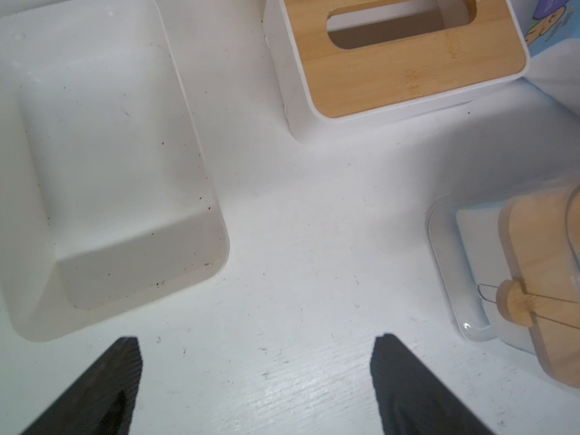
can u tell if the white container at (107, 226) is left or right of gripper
My answer: left.
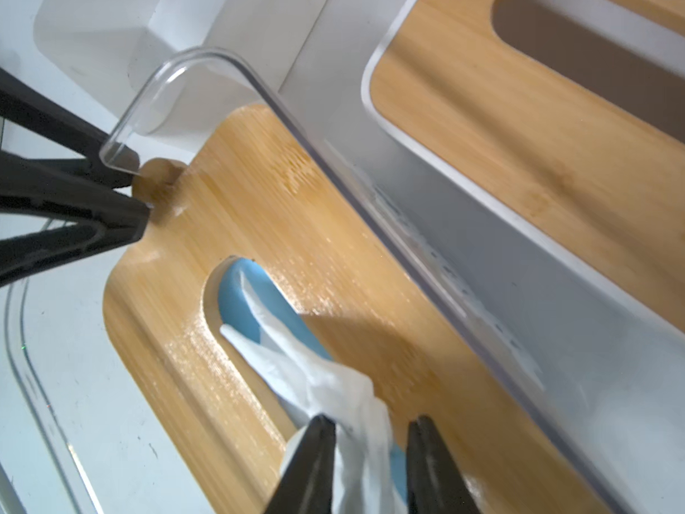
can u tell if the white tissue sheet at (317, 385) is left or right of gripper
My answer: left.
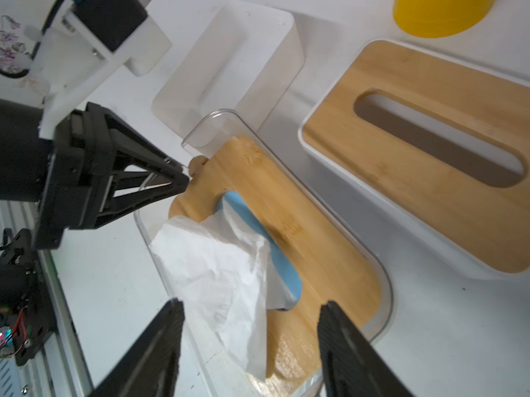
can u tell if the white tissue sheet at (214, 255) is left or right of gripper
My answer: left.
